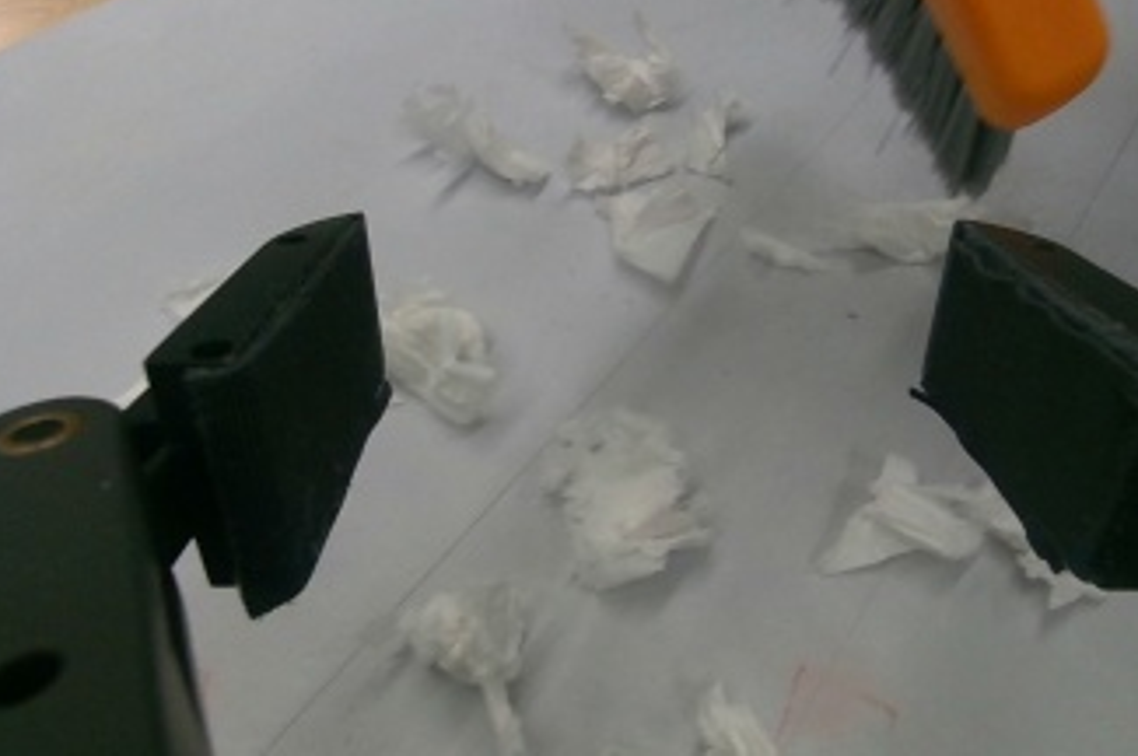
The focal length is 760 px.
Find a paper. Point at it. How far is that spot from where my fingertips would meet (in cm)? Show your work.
Where the fingertips would meet: pixel (643, 303), depth ≈ 10.8 cm
Paper: pixel (446, 124), depth ≈ 26.7 cm
Ahead = object depth − fingertip depth = 26.7 − 10.8 = 15.9 cm
Right of the fingertips ≈ -6.2 cm
Down from the fingertips ≈ -7.0 cm
Straight-line distance = √(ahead² + right² + down²) = √(15.9² + (-6.2)² + (-7.0)²) = 18.4 cm
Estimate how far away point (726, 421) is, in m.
0.219
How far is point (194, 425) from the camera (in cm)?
7.2
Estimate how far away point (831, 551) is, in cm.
19.7
